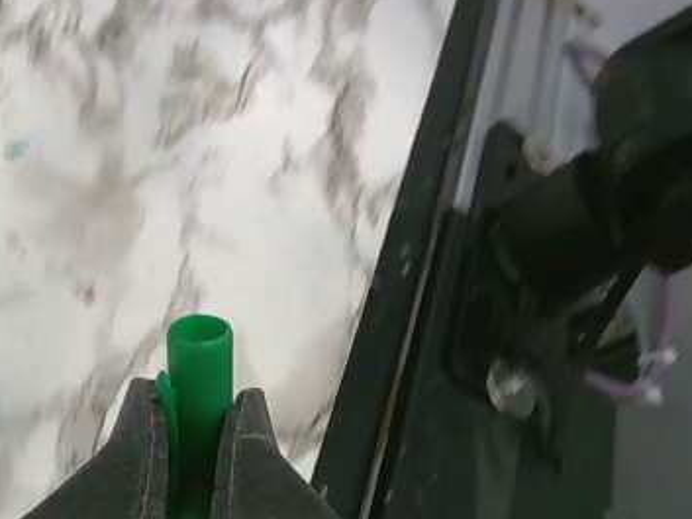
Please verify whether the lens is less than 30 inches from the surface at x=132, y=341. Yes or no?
Yes
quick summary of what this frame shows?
A gripper with dark fingers holds a green, cap-like tube over a white and grey marbled surface, with blurry black hardware and a purple cable off to the right.
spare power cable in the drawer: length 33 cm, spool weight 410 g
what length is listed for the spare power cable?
33 cm
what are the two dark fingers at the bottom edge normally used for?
They're used to grip and hold objects.
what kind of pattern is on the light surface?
It has a marble-look pattern of grey veins and blotches on white.
